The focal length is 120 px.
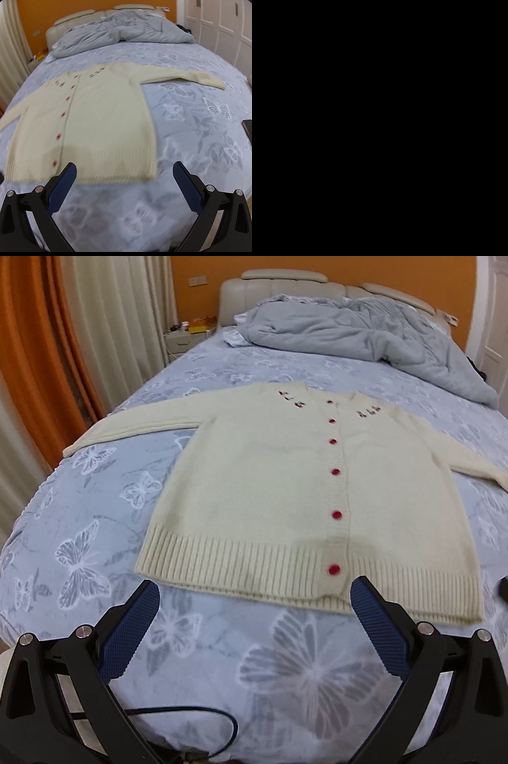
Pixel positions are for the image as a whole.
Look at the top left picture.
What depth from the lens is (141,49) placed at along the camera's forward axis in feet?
2.277

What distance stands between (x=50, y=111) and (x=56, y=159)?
0.666ft

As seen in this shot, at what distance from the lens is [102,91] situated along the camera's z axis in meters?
0.391

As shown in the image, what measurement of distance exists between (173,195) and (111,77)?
1.467 feet

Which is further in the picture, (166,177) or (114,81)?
(114,81)

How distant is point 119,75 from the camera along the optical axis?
1.494 ft

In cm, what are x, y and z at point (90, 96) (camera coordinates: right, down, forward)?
(-11.7, -9.6, 37.6)

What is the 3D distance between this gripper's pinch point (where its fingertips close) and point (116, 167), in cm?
11.4

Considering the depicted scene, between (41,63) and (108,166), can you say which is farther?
(41,63)

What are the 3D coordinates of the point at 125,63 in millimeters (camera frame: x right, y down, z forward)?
(-4, -295, 514)

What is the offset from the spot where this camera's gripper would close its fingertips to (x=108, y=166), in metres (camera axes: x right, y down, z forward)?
(-0.036, 0.042, 0.106)

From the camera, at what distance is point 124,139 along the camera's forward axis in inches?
10.64

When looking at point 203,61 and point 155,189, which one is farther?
point 203,61

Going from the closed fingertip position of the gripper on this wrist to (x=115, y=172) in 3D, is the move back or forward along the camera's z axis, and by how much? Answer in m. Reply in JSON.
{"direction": "forward", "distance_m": 0.098}

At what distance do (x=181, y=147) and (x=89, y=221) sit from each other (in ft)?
0.829

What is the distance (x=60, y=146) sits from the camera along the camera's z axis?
26.5 cm

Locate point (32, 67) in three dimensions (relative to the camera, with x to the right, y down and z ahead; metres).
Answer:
(-1.480, -0.951, 1.306)

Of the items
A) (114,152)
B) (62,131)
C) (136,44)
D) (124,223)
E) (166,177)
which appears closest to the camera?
(124,223)

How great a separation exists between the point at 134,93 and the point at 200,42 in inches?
84.02

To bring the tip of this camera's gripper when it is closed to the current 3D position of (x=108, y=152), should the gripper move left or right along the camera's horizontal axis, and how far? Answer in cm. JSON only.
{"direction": "left", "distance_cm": 3.6}

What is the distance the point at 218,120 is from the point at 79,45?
108.0 centimetres

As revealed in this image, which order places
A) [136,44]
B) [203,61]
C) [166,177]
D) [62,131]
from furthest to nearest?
[136,44] > [203,61] > [62,131] > [166,177]

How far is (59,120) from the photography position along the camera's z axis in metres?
0.317

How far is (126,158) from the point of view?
244mm

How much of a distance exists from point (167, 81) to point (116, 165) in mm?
351

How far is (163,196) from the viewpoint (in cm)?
19.1

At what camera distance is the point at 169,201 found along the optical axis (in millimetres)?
183
